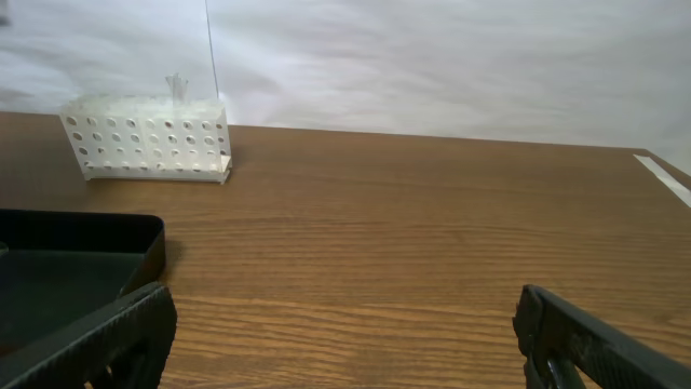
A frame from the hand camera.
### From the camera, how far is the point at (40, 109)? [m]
about 0.613 m

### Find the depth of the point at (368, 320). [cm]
about 29.7 cm

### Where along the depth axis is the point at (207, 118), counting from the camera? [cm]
about 42.5 cm

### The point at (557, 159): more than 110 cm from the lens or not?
no

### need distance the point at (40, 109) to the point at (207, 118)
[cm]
about 41.6 cm

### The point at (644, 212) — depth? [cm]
about 46.5 cm

